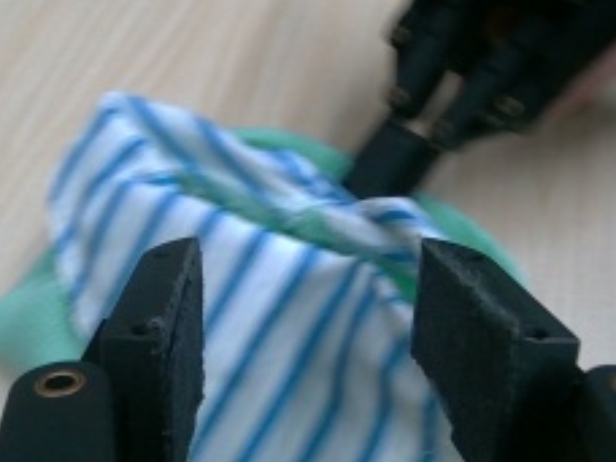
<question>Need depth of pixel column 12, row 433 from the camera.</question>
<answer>5.7 centimeters.</answer>
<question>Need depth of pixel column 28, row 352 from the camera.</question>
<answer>18.5 centimeters.</answer>
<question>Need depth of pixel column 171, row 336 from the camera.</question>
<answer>7.5 centimeters.</answer>
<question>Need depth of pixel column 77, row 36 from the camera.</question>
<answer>29.1 centimeters.</answer>
